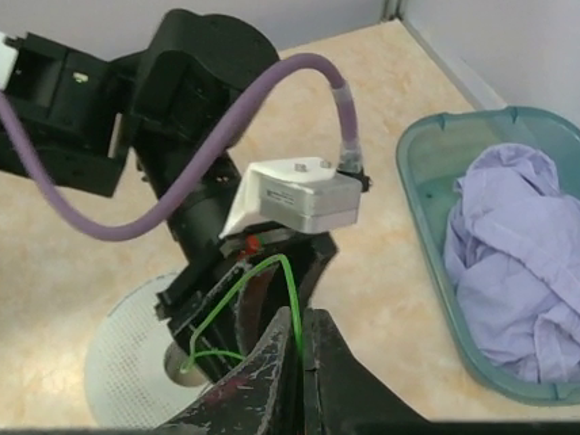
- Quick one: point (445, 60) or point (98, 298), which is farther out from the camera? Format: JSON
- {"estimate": "point (445, 60)"}
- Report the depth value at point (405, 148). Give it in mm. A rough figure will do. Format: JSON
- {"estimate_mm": 697}
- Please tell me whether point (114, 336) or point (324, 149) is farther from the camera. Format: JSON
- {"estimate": "point (324, 149)"}
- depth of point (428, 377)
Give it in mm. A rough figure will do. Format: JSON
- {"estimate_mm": 620}
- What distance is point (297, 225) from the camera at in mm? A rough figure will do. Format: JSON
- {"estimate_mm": 296}
